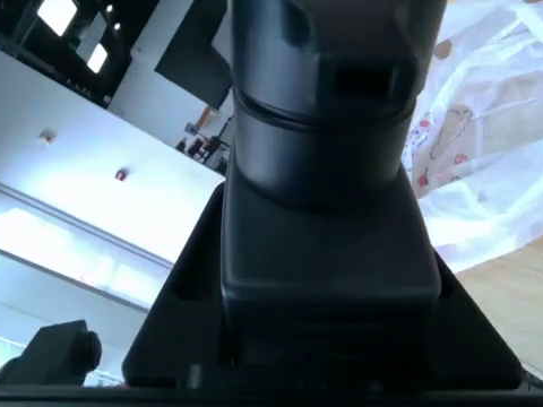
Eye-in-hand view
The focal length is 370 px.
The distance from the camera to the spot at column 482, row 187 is 35.6 cm.
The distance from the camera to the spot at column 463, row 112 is 49.9 cm.
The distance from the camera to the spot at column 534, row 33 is 39.6 cm.
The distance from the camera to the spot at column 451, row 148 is 50.6 cm.
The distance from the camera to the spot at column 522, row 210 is 32.1 cm.
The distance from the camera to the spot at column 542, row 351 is 30.2 cm.
